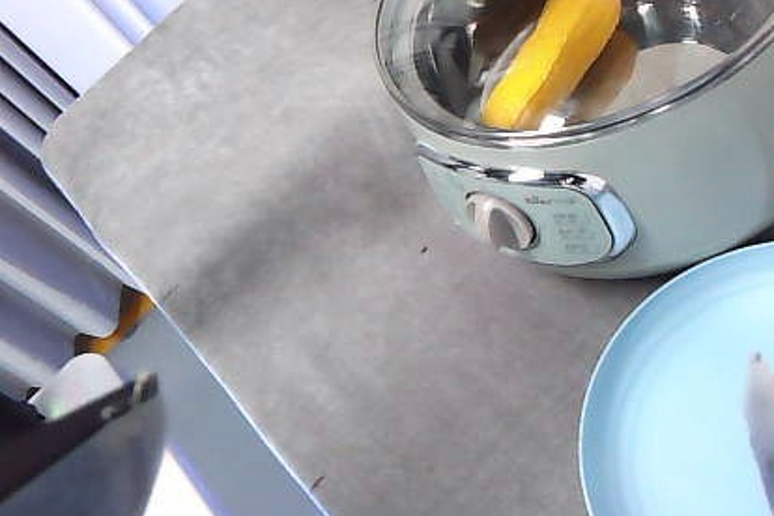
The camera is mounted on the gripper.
- In gripper coordinates, how is the blue plate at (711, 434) offset from the fingertips?
- You'd move 118 millimetres right, 162 millimetres down and 225 millimetres forward.
- State the lateral offset of the corn with respect to the gripper tips.
- 50 millimetres right, more or less.
- In the direction the gripper is pointing, how far off is the corn?
- Around 368 millimetres to go.
